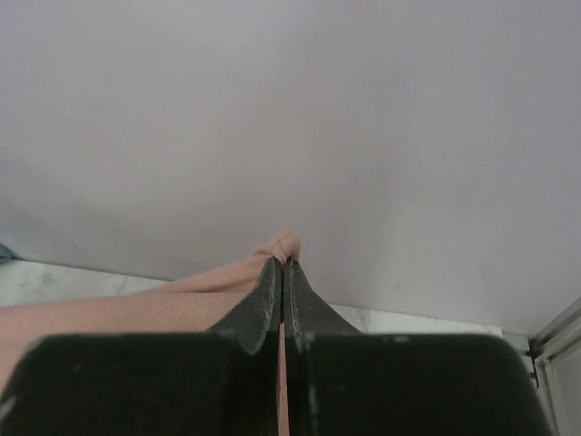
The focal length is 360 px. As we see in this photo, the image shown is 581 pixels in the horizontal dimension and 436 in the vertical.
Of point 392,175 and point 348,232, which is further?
point 348,232

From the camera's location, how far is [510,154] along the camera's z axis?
291 millimetres

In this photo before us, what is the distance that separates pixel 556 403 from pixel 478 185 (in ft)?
1.173

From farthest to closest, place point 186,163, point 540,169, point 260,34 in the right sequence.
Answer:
1. point 186,163
2. point 540,169
3. point 260,34

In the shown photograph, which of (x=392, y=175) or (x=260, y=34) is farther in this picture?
(x=392, y=175)

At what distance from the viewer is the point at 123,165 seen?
407mm

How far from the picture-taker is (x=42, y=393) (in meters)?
0.031

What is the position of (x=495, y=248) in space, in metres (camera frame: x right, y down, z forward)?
(0.225, 0.032, 0.384)

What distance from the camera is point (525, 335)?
516mm

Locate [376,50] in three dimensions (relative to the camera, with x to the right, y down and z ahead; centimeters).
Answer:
(6.2, -11.9, 25.0)

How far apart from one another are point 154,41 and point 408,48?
7.66 inches

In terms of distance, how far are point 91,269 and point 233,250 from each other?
0.343 metres

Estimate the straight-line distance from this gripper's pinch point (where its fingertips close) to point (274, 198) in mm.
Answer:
251

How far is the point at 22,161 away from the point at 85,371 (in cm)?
52.4

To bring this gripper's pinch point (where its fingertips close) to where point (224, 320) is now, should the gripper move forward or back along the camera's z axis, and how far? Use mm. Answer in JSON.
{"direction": "back", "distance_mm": 63}

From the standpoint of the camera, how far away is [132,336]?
0.035 metres

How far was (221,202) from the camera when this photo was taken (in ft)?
1.388

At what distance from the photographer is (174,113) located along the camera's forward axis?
0.332 meters

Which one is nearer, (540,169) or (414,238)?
(540,169)

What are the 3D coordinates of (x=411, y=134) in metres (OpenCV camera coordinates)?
(0.103, -0.070, 0.297)

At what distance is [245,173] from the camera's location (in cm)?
37.4

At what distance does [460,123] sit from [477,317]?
34.3cm

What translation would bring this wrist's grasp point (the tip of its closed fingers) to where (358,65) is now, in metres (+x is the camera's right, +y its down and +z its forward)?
(0.053, -0.133, 0.112)

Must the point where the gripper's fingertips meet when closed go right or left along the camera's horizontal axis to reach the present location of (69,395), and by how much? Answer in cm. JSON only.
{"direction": "left", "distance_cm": 1.8}

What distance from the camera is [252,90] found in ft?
0.966

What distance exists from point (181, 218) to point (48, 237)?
0.986ft

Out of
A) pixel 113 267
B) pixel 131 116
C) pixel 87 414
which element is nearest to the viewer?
pixel 87 414
